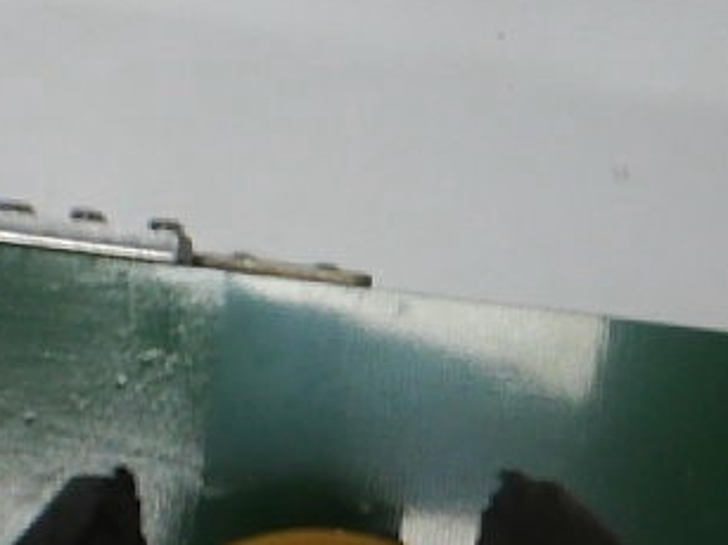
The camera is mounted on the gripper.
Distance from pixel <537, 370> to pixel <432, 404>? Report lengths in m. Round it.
about 0.02 m
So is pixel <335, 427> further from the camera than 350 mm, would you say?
no
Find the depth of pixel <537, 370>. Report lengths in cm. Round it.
about 21 cm
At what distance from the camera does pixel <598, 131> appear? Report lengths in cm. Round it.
about 29 cm
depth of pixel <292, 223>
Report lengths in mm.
about 281 mm
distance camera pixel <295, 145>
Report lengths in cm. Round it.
about 29 cm
